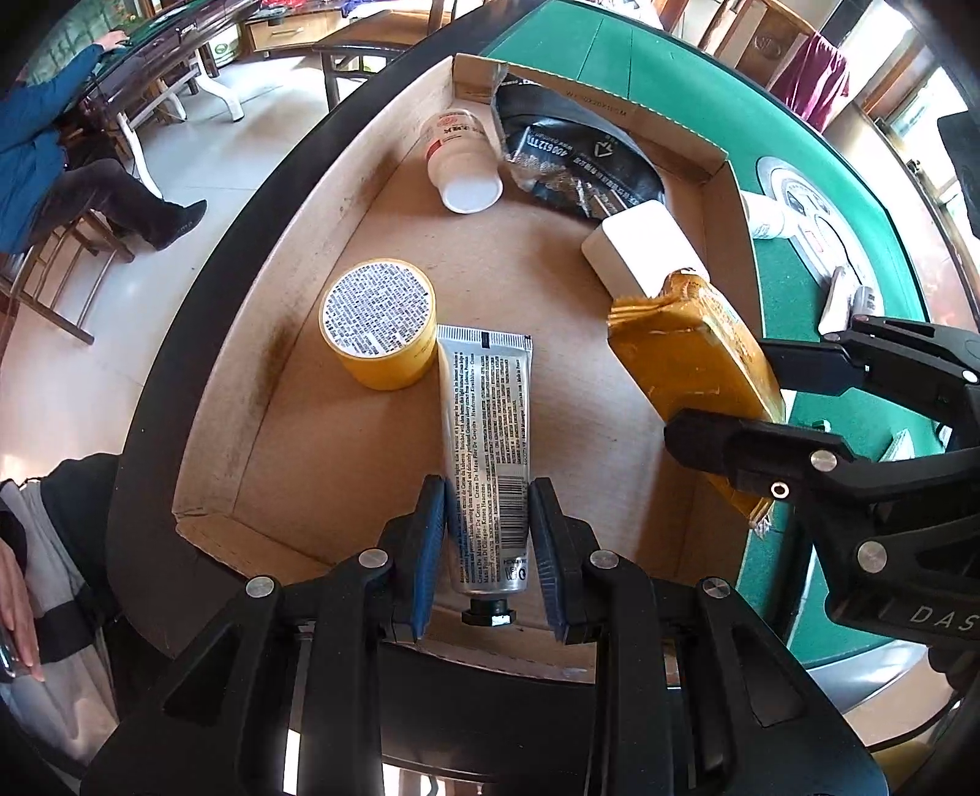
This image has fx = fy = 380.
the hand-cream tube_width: 1 inch
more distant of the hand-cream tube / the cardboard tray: the cardboard tray
